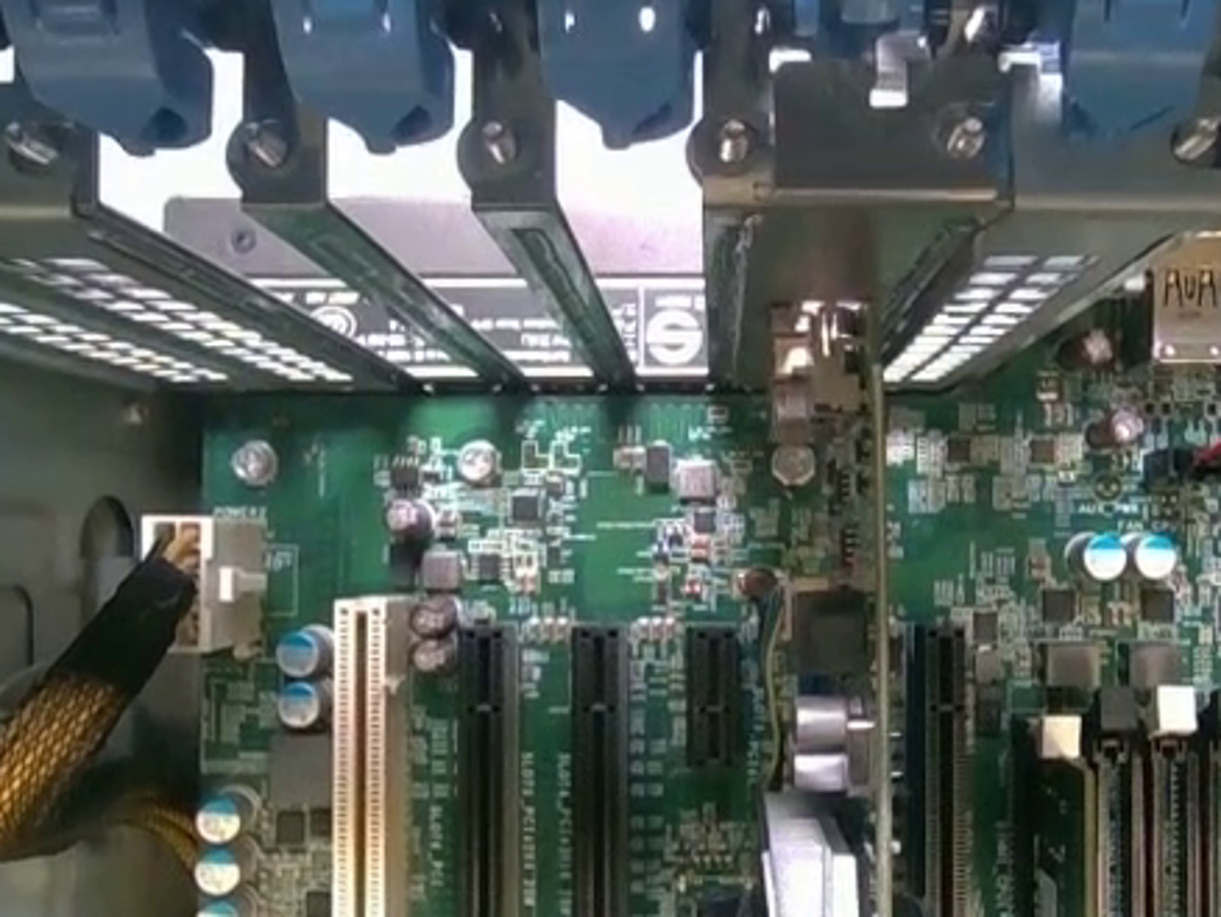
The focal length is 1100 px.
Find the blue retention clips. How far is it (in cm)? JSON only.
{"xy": [614, 1], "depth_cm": 8.2}
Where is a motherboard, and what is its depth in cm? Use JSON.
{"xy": [642, 508], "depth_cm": 20.6}
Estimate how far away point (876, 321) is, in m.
0.140
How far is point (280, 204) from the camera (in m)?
0.098
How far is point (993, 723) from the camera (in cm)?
20.4
